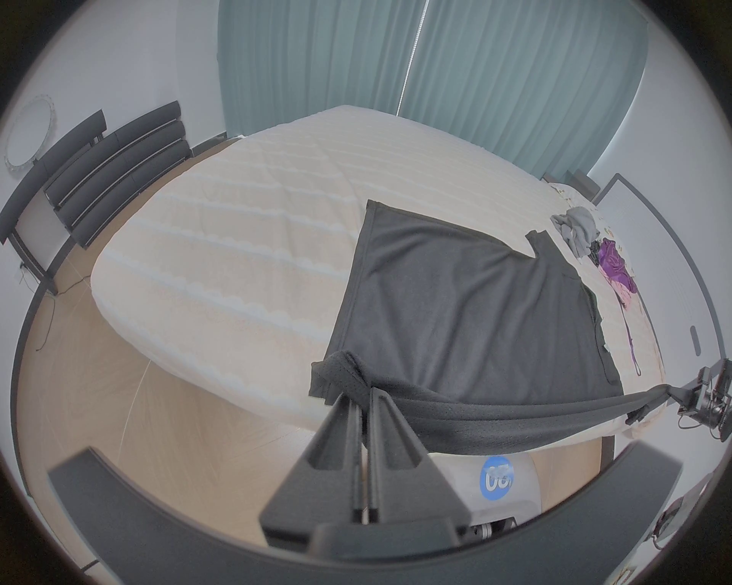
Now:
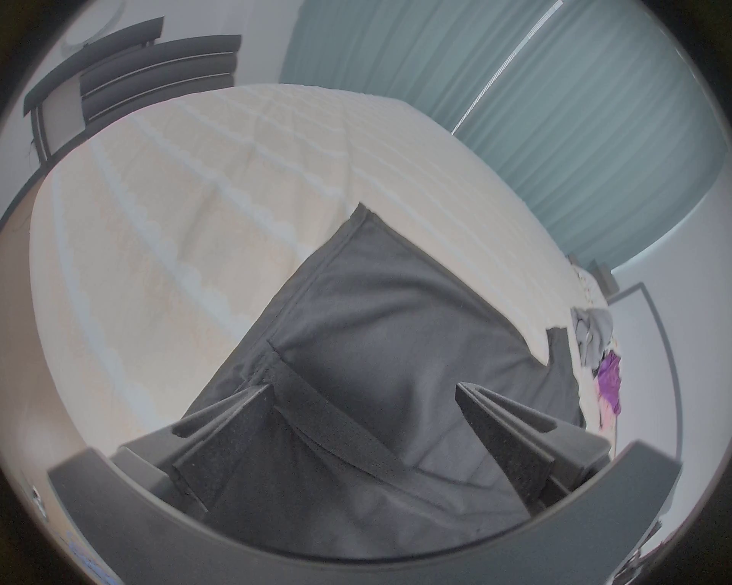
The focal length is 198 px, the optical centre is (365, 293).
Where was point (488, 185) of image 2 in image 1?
[444, 148]
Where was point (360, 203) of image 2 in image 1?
[368, 200]
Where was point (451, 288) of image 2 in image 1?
[440, 227]
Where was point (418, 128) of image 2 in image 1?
[370, 127]
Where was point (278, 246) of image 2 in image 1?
[340, 235]
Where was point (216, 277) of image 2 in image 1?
[319, 257]
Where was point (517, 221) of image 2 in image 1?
[479, 168]
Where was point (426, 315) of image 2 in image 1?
[430, 244]
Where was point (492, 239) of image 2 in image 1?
[458, 190]
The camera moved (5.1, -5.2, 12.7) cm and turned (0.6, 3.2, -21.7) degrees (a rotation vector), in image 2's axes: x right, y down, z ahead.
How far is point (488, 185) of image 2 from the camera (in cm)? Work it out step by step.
In image 1: (444, 148)
Lens distortion: too large to triangulate
Depth by eye: about 58.2 cm
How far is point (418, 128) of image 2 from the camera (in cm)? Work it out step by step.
In image 1: (370, 127)
Lens distortion: too large to triangulate
Depth by eye: about 55.1 cm
